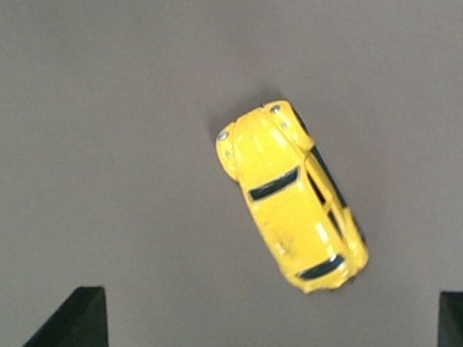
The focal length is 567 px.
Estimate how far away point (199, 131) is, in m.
0.315
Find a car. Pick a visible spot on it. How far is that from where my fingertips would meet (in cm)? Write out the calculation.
Where the fingertips would meet: at (277, 302), depth ~ 16.4 cm
Car: at (294, 216), depth ~ 27.4 cm
Forward = object depth - fingertip depth = 27.4 - 16.4 = 11.0 cm
Right of the fingertips ~ 0.1 cm
Down from the fingertips ~ -0.2 cm
Total distance = sqrt(forward**2 + right**2 + down**2) = sqrt(11.0**2 + 0.1**2 + (-0.2)**2) = 11.0 cm
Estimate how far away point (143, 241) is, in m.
0.324
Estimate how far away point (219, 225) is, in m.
0.320
